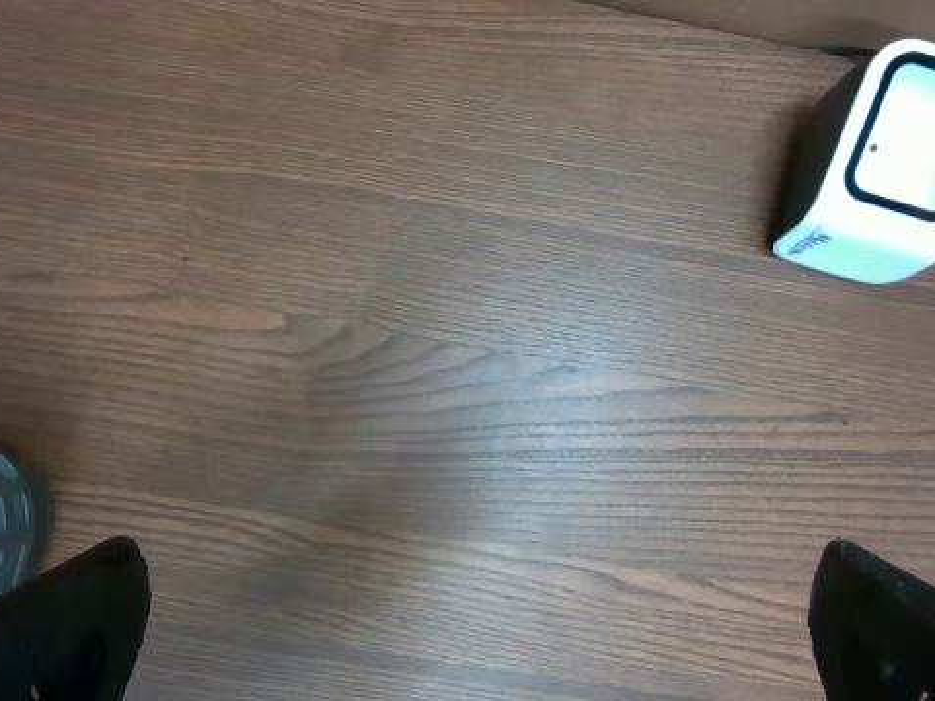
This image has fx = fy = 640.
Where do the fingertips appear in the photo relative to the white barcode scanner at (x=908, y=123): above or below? below
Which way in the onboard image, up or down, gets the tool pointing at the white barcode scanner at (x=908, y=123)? up
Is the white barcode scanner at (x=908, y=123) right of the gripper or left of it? right
